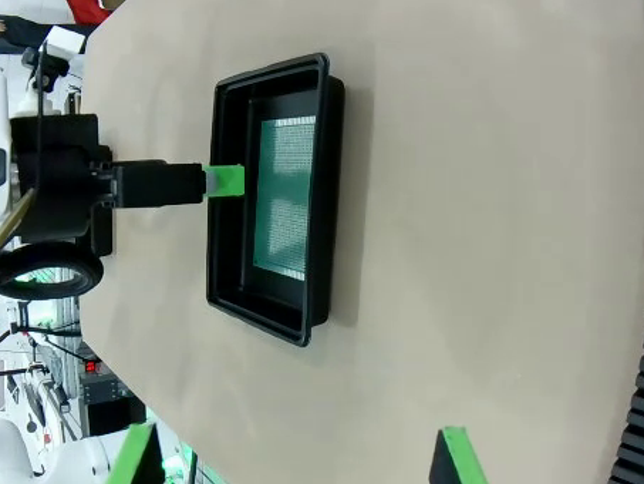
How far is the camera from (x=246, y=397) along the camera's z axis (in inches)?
17.36

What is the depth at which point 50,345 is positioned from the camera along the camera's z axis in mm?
1771

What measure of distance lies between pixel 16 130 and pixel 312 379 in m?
0.28

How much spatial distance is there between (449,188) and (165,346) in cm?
42.9

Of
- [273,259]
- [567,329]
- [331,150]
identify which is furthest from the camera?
[273,259]

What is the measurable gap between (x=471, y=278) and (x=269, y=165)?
202mm

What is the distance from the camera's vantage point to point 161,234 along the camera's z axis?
578 mm

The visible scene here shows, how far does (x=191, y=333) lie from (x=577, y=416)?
0.41 m

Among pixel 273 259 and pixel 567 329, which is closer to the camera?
pixel 567 329

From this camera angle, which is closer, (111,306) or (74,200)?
(74,200)

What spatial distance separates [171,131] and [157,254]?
148mm

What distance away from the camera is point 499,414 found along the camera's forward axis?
0.818 ft

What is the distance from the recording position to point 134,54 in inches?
25.56

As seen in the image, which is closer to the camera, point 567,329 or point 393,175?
point 567,329

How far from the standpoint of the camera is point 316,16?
0.36m

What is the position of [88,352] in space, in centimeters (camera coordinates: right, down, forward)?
(-94.5, 43.5, 187.6)

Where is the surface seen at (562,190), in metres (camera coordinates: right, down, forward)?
(0.115, -0.027, 0.225)

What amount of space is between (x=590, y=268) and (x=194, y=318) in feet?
1.33

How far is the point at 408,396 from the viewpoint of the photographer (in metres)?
0.30

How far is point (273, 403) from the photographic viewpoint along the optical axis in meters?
0.41

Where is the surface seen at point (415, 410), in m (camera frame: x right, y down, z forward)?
(0.058, 0.101, 0.295)

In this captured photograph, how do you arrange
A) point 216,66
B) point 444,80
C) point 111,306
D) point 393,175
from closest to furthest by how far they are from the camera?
1. point 444,80
2. point 393,175
3. point 216,66
4. point 111,306

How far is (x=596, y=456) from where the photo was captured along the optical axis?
8.06 inches
